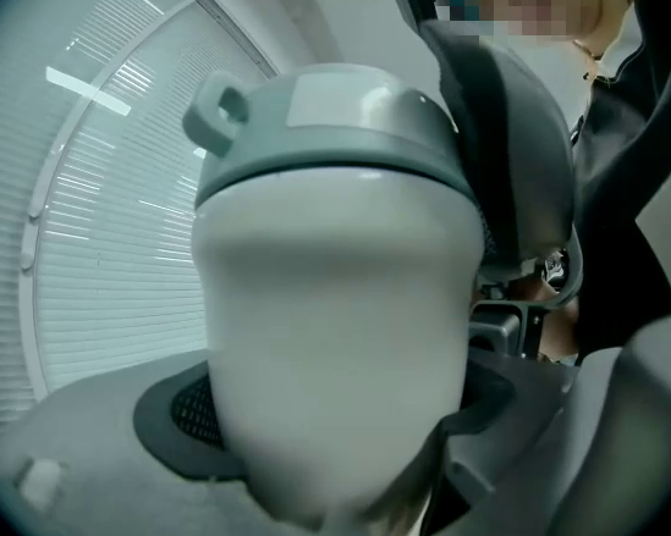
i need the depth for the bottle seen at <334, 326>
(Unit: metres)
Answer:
0.054 metres
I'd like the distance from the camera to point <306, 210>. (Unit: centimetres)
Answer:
5.3 centimetres
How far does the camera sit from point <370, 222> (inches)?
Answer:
2.1 inches
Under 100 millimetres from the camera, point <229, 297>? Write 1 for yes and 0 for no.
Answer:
1
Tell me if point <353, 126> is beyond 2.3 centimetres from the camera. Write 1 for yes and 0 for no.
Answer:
1
